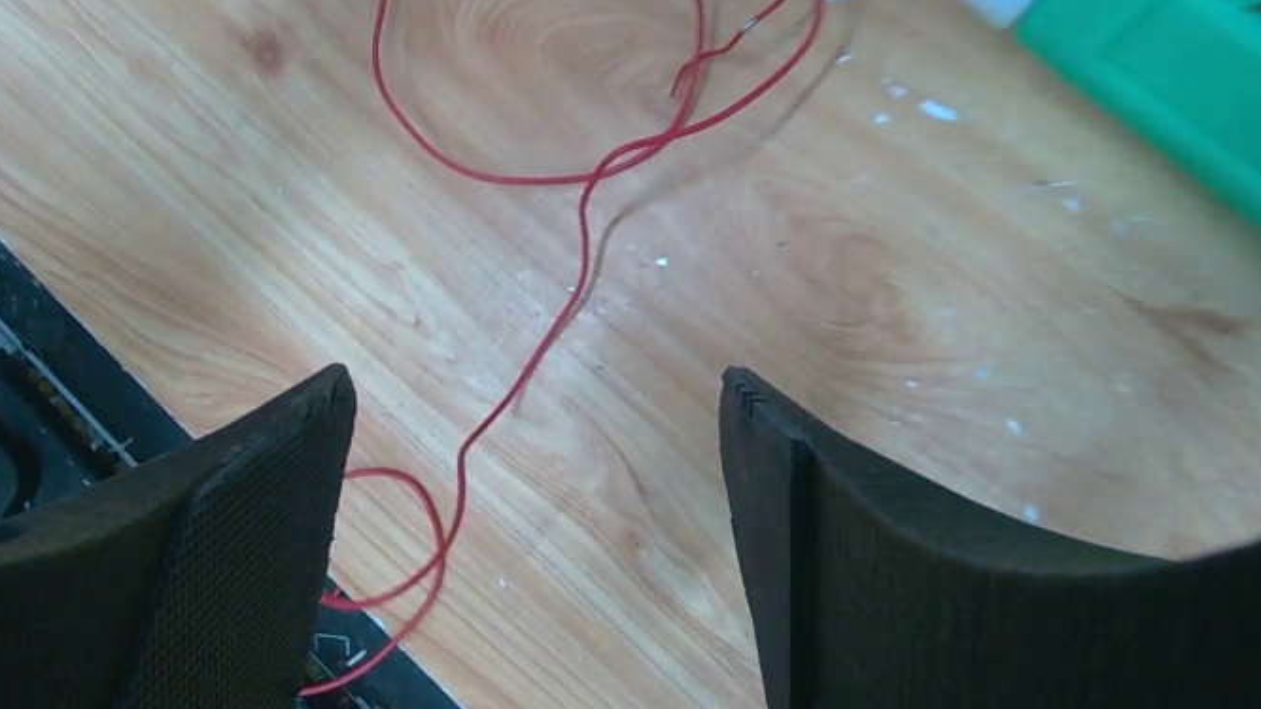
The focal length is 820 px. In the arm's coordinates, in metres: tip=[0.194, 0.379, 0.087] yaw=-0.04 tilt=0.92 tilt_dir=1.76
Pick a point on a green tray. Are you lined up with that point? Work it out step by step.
Green tray: at (1148, 29)
Where the gripper would land if lowered vertically: (629, 358)
Offset right in the picture ≈ 0.110 m
Offset up in the picture ≈ 0.068 m
Picture right, in the arm's axes = (cos(yaw), sin(yaw)) = (cos(-0.04), sin(-0.04)) = (0.999, -0.040)
Picture up, in the arm's axes = (-sin(yaw), cos(yaw)) = (0.040, 0.999)
Move = offset right × picture right + offset up × picture up = 0.110 × (0.999, -0.040) + 0.068 × (0.040, 0.999) = (0.113, 0.064) m
Goal = tip + move = (0.194, 0.379) + (0.113, 0.064) = (0.307, 0.443) m
Length of the move = √(0.113² + 0.064²) = 0.130 m
Lined up (within 0.02 m)? 0.130 ≥ 0.02, so no
